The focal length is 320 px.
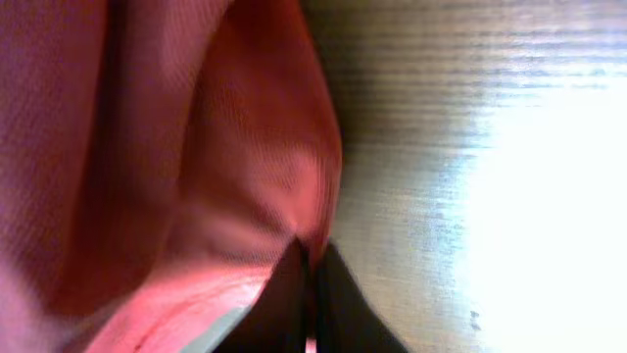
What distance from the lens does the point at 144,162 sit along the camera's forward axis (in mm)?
89

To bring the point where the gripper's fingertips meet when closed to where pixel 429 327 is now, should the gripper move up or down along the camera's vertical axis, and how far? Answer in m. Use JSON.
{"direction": "down", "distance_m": 0.017}

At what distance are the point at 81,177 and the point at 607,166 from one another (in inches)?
5.13

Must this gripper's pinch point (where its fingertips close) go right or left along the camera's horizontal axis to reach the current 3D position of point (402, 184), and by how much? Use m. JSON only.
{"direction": "right", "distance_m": 0.025}

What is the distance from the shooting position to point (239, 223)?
0.332ft

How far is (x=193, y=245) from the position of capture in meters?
0.107

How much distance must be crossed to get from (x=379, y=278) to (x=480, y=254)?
0.031 metres

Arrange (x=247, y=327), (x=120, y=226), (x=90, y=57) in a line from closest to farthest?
(x=247, y=327)
(x=90, y=57)
(x=120, y=226)

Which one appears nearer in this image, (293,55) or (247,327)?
(247,327)

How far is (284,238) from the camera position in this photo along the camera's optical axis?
0.100 metres

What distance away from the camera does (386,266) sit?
3.95 inches

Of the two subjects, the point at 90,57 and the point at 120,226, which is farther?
the point at 120,226

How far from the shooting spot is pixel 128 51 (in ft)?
0.244

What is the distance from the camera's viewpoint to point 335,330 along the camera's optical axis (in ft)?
0.188

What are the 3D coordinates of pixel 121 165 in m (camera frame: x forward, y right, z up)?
(0.088, -0.053, 0.003)

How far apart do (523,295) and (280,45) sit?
0.098 metres

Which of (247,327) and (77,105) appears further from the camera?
(77,105)

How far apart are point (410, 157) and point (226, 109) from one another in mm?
49

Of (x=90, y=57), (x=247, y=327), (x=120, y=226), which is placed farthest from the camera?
(x=120, y=226)

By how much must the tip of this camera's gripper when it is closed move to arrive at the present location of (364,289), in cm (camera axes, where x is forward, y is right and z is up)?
(1.3, 1.9, -0.4)

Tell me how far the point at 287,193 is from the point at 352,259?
32mm

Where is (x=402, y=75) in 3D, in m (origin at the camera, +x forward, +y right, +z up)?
(0.072, 0.021, 0.023)

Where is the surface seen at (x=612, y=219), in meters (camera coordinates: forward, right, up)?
(0.076, 0.073, -0.010)

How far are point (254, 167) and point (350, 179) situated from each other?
27mm

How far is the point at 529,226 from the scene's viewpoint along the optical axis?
8.2 centimetres

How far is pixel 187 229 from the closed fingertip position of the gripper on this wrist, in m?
0.044

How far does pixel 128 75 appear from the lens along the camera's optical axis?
77 mm
